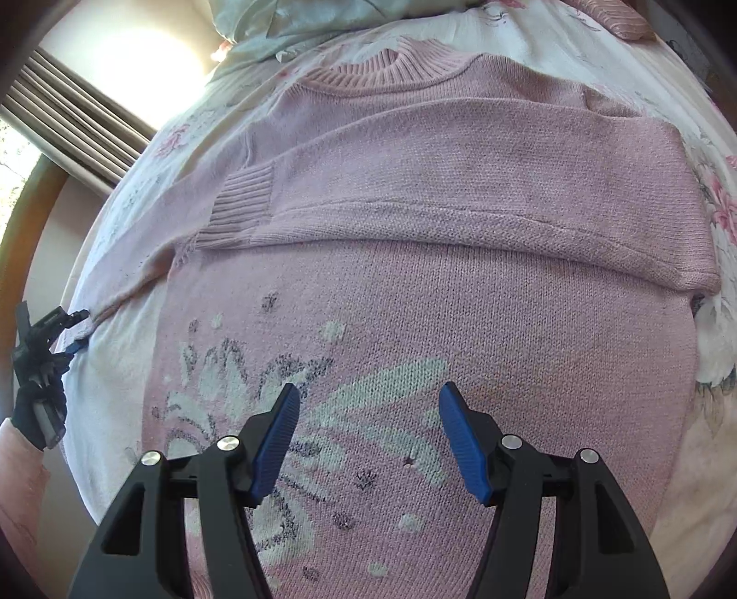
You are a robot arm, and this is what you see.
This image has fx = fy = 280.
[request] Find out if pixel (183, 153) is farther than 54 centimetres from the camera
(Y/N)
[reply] N
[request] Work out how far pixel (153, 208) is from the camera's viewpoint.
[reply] 0.299 metres
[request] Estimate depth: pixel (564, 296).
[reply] 0.125 metres
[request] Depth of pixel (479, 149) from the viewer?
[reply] 0.158 metres
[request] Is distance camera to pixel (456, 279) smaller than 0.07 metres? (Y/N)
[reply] N
